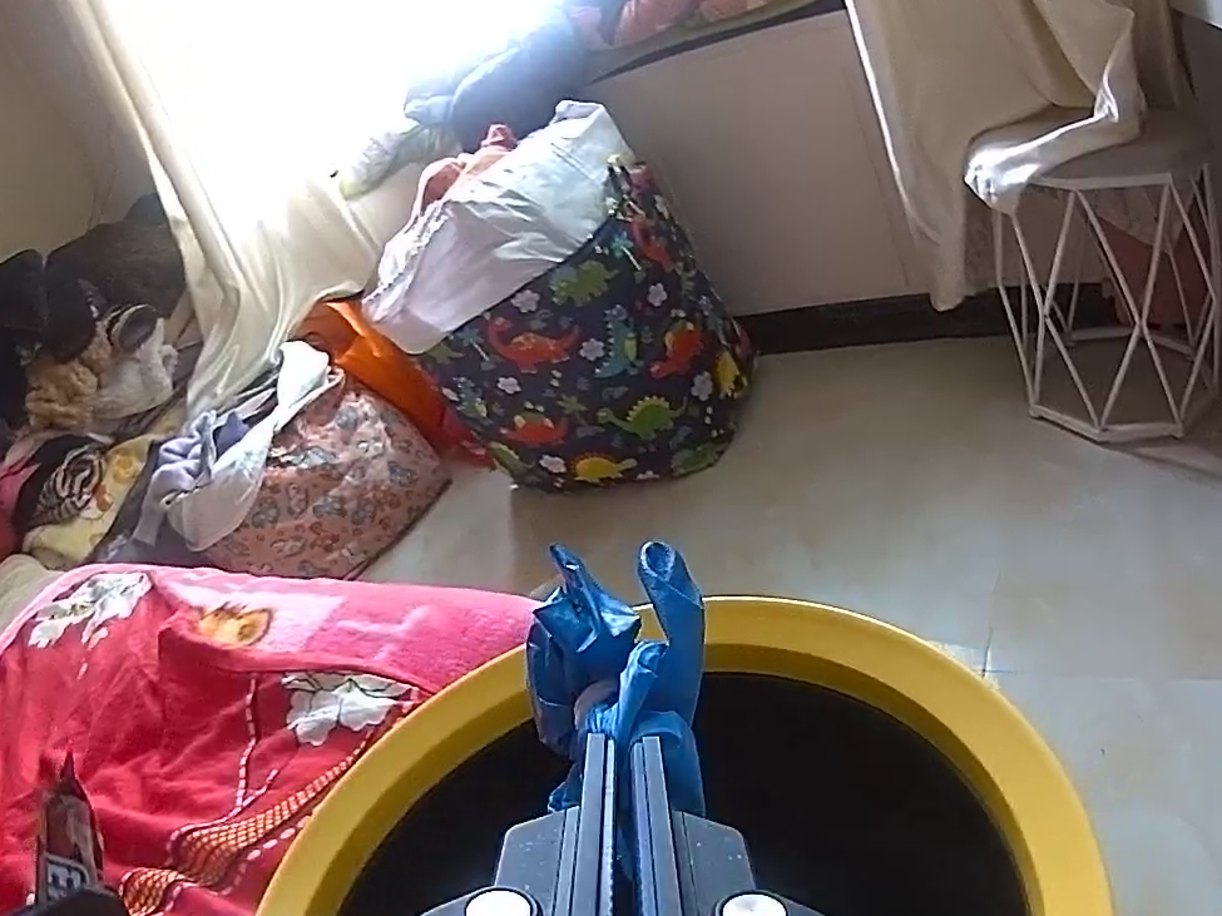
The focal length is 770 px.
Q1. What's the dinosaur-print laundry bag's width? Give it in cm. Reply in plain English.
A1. That'd be about 50.9 cm.

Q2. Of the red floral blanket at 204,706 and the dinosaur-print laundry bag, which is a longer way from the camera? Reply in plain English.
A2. I think the dinosaur-print laundry bag.

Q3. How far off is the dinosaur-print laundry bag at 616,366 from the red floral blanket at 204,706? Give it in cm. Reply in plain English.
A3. The distance is about 90.5 cm.

